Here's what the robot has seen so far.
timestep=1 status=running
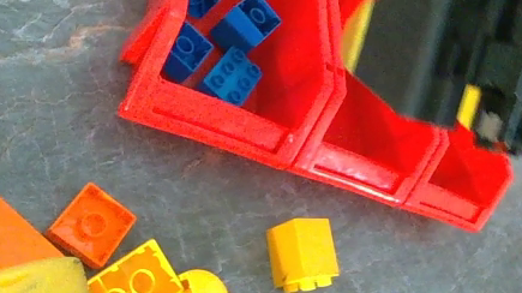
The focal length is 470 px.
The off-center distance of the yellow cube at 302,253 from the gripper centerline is 0.8cm to the left.
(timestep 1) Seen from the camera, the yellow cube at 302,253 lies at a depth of 29.9cm.
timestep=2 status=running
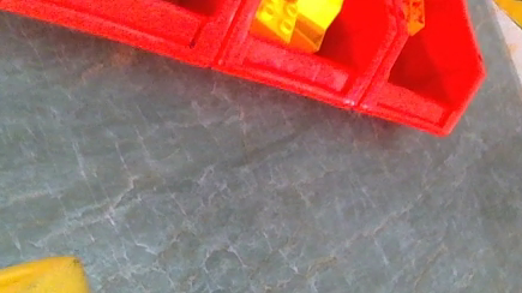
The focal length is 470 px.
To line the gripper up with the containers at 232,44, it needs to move 4.8cm to the left.
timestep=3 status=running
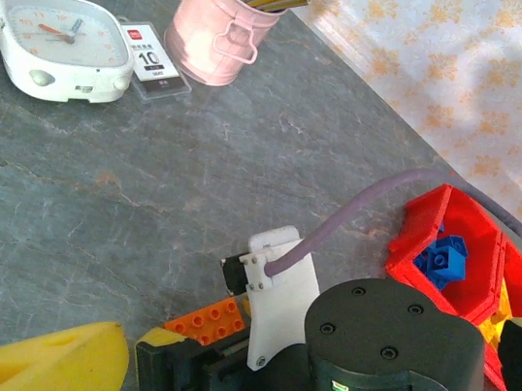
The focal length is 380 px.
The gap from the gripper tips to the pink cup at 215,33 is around 35.4cm.
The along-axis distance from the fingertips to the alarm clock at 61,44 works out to 26.1cm.
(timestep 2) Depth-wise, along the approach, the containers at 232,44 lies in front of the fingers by 19.1cm.
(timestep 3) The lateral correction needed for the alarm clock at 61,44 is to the left.
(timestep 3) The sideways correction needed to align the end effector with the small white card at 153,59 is 16.2cm to the left.
